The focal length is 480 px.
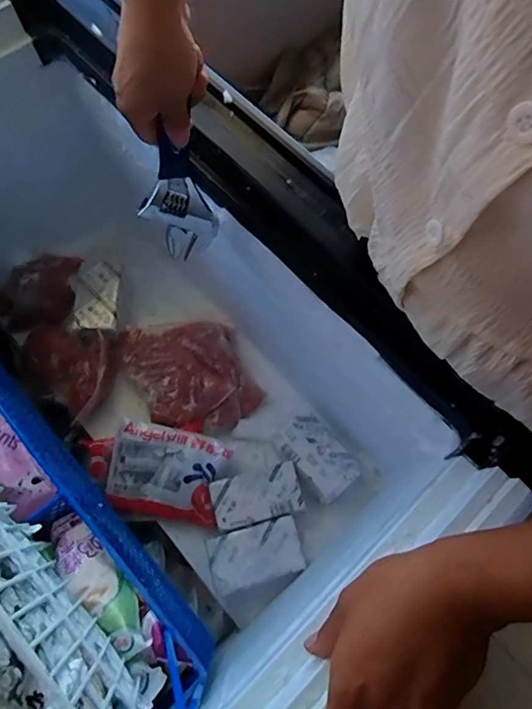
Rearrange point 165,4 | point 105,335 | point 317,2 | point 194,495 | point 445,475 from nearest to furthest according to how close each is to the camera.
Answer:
point 165,4 → point 445,475 → point 194,495 → point 105,335 → point 317,2

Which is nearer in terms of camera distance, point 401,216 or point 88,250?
point 401,216

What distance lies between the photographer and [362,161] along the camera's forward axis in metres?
0.27

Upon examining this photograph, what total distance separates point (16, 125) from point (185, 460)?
486 millimetres

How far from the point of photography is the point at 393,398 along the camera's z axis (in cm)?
48.3

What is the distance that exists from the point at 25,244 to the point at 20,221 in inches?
1.75

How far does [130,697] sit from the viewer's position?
344 mm

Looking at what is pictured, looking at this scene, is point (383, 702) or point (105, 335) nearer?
point (383, 702)

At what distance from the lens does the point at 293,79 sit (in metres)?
1.07

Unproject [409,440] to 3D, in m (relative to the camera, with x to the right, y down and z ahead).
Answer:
(0.155, 0.093, 0.515)

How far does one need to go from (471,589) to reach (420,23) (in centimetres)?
26.3

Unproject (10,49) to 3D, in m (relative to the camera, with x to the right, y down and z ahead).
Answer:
(-0.297, -0.354, 0.553)

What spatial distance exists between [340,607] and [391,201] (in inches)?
9.49

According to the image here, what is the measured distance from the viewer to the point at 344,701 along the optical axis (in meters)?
0.25

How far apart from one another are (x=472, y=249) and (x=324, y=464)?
0.47 metres

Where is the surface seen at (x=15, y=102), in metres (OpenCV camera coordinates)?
(-0.310, -0.312, 0.589)

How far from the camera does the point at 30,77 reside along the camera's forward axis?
1.910ft

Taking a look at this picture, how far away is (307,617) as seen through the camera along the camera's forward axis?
0.35 m

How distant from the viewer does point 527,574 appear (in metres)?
0.24

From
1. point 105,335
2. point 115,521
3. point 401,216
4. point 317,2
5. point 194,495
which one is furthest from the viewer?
point 317,2

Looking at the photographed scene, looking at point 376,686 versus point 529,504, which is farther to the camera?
point 529,504

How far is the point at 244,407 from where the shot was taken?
720mm

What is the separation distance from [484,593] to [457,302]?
0.15 meters
